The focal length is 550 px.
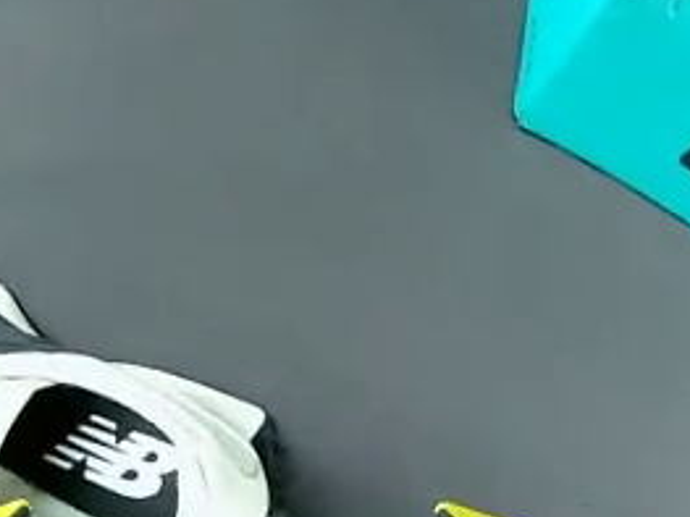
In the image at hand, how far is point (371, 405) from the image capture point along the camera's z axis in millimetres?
267

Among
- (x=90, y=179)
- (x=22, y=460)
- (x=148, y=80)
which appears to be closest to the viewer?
(x=22, y=460)

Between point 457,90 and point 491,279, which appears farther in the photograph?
point 457,90

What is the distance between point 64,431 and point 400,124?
9.45 inches

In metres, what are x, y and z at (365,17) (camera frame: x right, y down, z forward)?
(0.019, -0.154, 0.331)

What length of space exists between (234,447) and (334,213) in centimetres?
14.0

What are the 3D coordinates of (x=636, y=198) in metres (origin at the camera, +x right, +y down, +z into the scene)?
(0.194, -0.043, 0.328)

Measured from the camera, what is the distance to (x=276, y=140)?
29.8 centimetres

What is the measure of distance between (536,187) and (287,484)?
218mm

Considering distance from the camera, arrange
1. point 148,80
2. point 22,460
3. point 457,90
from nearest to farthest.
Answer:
point 22,460 → point 148,80 → point 457,90

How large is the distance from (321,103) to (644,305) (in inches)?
9.04

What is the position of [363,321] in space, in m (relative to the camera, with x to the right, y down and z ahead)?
(0.010, 0.032, 0.278)

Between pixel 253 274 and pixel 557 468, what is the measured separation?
19.7 cm

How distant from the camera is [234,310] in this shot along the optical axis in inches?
10.61

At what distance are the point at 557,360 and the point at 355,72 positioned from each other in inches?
7.90

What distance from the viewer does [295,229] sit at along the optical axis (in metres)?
0.28

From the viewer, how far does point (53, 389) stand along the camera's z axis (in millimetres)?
215

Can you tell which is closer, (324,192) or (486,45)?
(324,192)

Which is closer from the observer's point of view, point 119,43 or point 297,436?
point 297,436

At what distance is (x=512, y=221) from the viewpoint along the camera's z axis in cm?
30.6

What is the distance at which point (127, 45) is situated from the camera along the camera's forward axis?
0.30 meters

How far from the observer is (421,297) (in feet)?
0.94

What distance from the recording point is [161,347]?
10.20 inches
